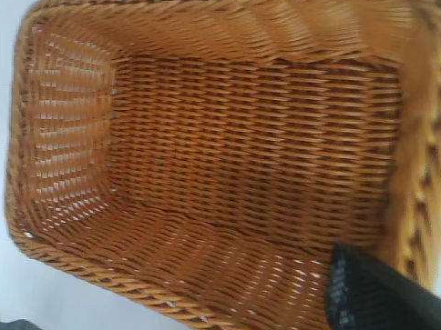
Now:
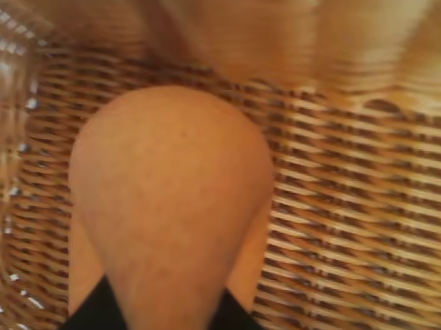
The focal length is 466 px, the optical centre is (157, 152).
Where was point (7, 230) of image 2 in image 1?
[108, 164]
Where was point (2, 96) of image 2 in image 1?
[97, 89]
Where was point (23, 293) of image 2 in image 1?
[119, 197]
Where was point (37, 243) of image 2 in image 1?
[123, 168]
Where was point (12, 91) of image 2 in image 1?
[102, 85]
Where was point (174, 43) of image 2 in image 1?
[174, 46]
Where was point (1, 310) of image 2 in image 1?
[107, 205]
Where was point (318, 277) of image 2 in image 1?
[262, 159]
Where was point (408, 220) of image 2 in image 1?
[302, 120]
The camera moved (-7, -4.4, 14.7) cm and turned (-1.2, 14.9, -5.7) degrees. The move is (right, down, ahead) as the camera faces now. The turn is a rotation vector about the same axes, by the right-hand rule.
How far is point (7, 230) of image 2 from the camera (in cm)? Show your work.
In image 1: (108, 164)
Lens distortion: small
Without the rotation = (108, 164) rotated by (1.2, -14.9, 5.7) degrees = (-21, 143)
Disparity in y = 143 - 230 = -87 px
Pixels from centre = 143 - 152 = -9 px
Depth = (focal length * move down - pixels from centre * move ahead) / disparity = (466 * (-4.4) - (-9) * 14.7) / (-87) = (-2050.4 - (-132.3)) / (-87) = -1918.1 / (-87) = 22.0 cm
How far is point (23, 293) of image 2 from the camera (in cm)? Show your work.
In image 1: (119, 197)
Lens distortion: small
Without the rotation = (119, 197) rotated by (1.2, -14.9, 5.7) degrees = (-12, 179)
Disparity in y = 179 - 293 = -114 px
Pixels from centre = 179 - 152 = 27 px
Depth = (focal length * move down - pixels from centre * move ahead) / disparity = (466 * (-4.4) - 27 * 14.7) / (-114) = (-2050.4 - 396.9) / (-114) = -2447.3 / (-114) = 21.5 cm
